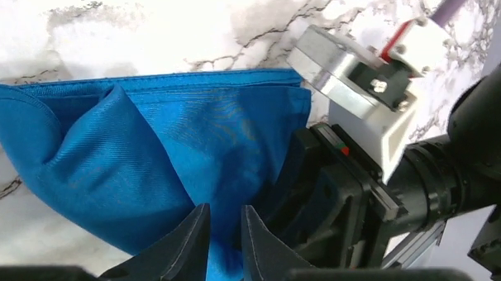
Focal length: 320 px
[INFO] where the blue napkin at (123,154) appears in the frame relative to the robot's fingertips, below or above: Above
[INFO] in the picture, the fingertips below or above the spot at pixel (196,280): Above
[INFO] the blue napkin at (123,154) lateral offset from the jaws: Left by 3.8 cm
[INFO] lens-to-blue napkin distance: 12.5 cm
